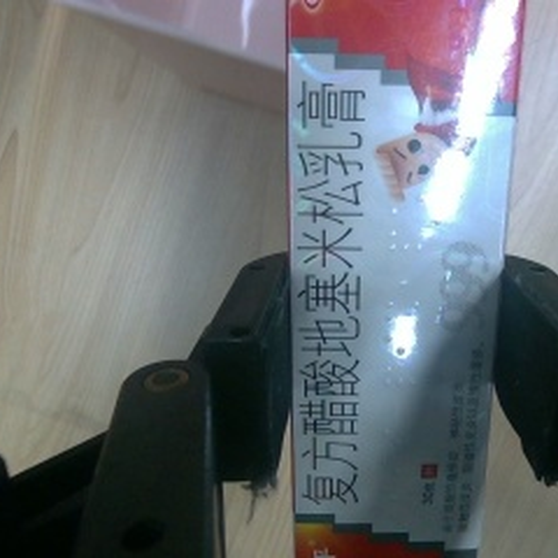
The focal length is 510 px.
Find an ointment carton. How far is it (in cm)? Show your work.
Position in the image: (401, 289)
Opposite edges: (291, 279), (498, 279)
Apparent span = 498 - 291 = 207 px
True span ≈ 3.8 cm
Distance from the camera = focal length · true span / apparent span = 510 · 3.8 / 207 = 9.4 cm
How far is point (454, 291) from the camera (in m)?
0.093
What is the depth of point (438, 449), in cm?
9.8
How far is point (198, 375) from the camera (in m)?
0.072
